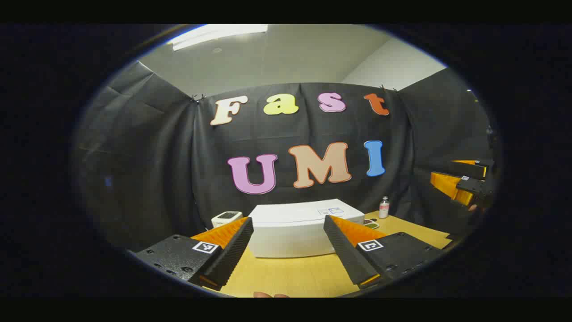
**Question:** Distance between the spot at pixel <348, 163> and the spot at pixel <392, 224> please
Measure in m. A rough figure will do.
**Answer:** Approximately 0.49m

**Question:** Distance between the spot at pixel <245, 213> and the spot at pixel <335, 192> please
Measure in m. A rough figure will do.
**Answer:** Approximately 0.57m

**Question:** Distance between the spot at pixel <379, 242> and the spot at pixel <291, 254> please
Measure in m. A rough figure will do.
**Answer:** Approximately 0.51m

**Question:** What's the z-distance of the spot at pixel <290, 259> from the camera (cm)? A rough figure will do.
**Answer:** Approximately 44cm

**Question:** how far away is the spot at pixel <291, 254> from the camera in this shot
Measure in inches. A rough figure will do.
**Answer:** Approximately 18in

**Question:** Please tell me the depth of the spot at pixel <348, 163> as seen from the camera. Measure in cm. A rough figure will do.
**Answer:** Approximately 80cm

